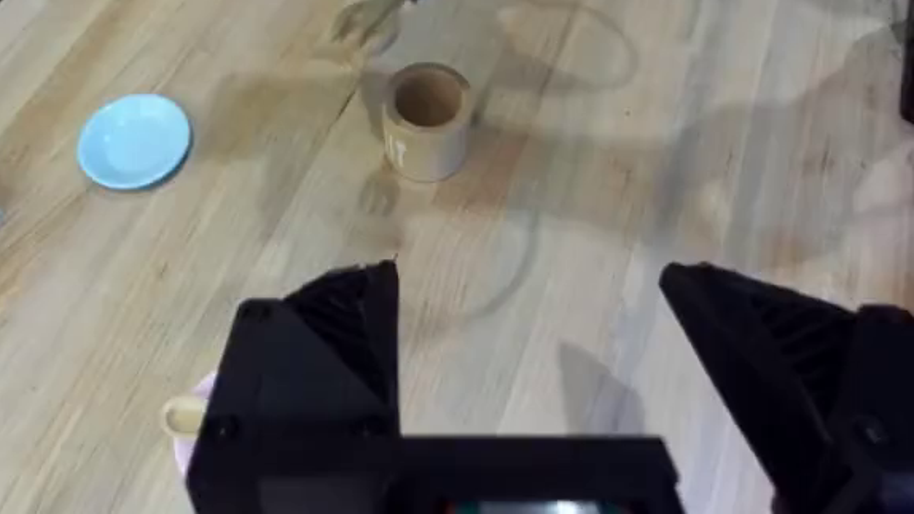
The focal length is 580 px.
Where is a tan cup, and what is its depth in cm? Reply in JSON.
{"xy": [427, 102], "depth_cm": 39.0}
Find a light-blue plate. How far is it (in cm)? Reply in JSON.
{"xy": [137, 134], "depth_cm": 42.4}
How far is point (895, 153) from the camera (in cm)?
41.1
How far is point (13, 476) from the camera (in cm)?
33.2
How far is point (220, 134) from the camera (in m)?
0.428
